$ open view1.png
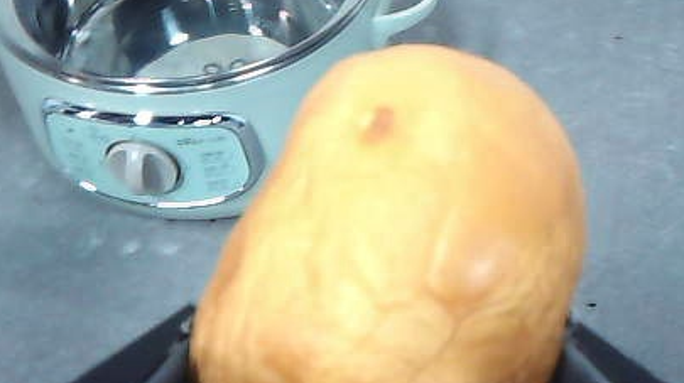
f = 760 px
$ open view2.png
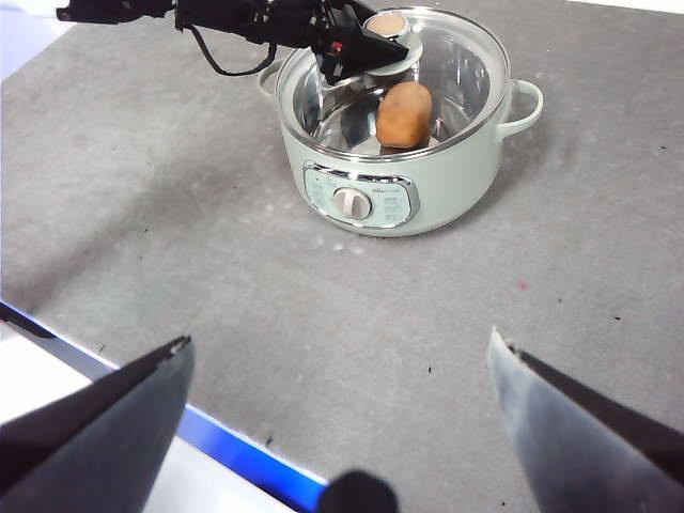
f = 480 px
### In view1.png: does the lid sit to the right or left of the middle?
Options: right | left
left

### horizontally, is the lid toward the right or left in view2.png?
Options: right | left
right

